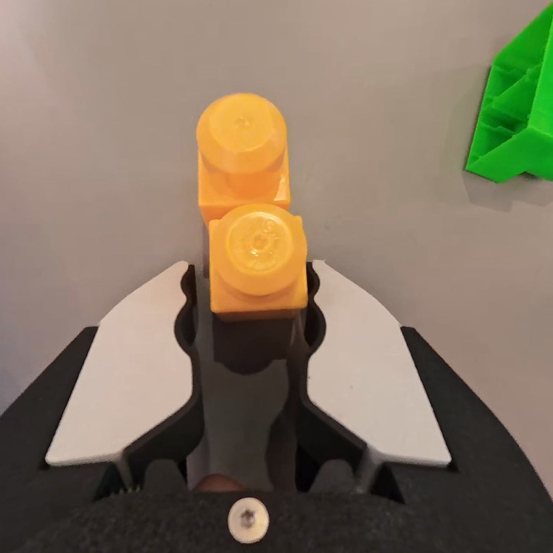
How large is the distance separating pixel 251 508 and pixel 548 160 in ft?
0.565

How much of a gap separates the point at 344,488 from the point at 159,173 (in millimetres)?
145

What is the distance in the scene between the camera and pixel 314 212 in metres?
0.155

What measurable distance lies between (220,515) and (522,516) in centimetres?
4.8

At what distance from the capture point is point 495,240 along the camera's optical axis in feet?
0.521

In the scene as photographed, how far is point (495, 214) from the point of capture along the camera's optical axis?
162mm

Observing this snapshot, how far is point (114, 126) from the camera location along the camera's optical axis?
157 millimetres

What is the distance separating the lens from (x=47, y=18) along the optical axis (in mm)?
166

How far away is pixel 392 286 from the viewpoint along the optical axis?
0.151 m

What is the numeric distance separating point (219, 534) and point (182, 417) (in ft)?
0.081

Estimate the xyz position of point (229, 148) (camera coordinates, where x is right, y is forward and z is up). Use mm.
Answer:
(-14, 95, 36)

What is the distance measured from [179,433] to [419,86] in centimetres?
18.8

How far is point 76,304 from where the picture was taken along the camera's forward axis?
13.8 cm

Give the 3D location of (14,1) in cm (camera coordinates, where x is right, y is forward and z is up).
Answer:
(-13.5, 16.7, 14.0)

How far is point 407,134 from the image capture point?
0.549ft

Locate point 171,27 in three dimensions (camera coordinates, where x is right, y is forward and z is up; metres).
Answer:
(-0.054, 0.170, 0.126)

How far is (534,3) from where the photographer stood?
18.9 centimetres
